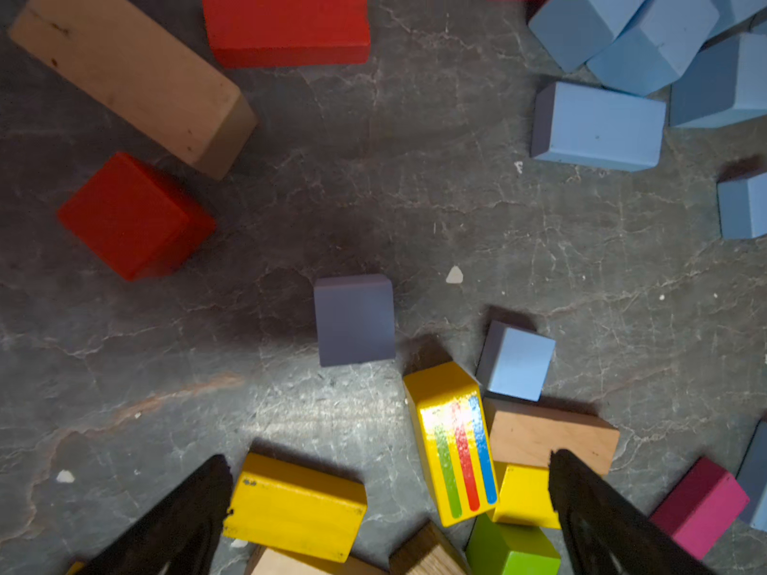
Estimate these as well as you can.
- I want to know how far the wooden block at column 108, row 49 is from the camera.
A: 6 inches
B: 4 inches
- B
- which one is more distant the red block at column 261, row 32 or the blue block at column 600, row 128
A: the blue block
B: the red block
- A
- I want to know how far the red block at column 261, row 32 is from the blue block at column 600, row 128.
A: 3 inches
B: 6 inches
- B
